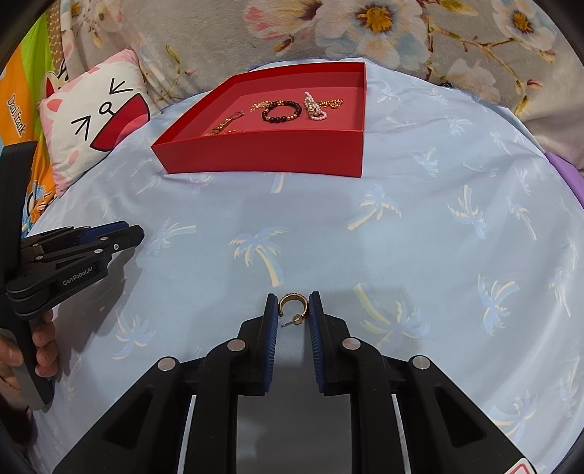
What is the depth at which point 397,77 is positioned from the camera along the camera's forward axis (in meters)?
0.305

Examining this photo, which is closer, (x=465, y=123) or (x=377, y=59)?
(x=465, y=123)

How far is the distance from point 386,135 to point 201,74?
493 millimetres

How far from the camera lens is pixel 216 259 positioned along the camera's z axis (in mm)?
159

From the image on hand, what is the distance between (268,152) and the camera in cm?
20.1

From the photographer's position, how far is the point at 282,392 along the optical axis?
3.78 inches

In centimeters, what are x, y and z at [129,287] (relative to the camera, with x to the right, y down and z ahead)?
(-13.3, 4.0, 15.0)

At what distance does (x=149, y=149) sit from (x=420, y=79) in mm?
522

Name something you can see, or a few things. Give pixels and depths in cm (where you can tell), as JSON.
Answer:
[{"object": "cartoon-face pillow", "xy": [96, 119]}, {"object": "dark bead bracelet", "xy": [282, 112]}, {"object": "red box", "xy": [255, 155], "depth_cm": 20.6}]

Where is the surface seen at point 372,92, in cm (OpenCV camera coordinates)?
(12.7, -23.3, 29.8)

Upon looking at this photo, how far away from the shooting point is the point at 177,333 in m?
0.123

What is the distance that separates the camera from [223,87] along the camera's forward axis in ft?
1.081

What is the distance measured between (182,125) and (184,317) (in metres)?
0.263

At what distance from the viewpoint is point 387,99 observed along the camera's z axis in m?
0.287

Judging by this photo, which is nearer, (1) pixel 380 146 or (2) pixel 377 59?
(1) pixel 380 146

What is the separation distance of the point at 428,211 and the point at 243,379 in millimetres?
173

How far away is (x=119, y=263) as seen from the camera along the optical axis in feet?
0.556

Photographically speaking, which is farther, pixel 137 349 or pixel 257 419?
pixel 137 349
